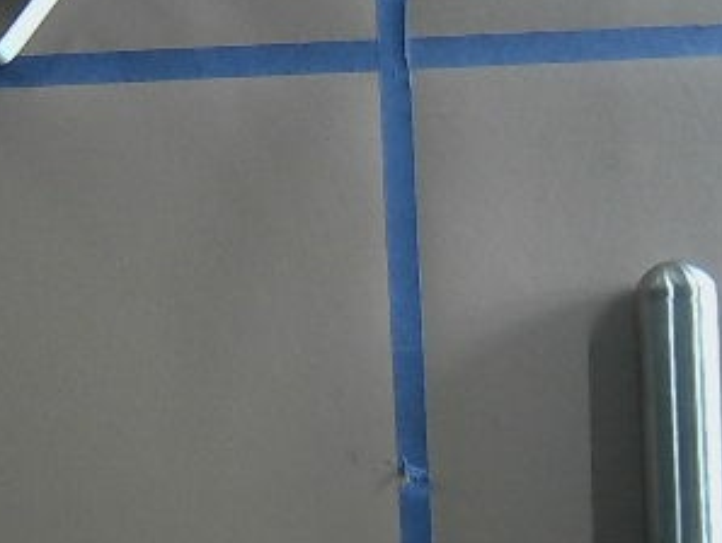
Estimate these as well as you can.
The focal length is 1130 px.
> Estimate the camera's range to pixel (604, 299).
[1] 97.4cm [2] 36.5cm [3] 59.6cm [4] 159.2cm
[2] 36.5cm
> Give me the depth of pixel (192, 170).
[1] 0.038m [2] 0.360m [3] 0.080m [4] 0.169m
[2] 0.360m
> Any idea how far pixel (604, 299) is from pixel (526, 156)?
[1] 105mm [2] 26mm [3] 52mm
[3] 52mm
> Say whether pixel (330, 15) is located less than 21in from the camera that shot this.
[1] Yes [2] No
[1] Yes
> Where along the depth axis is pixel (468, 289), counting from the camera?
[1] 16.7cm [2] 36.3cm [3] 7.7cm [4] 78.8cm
[2] 36.3cm
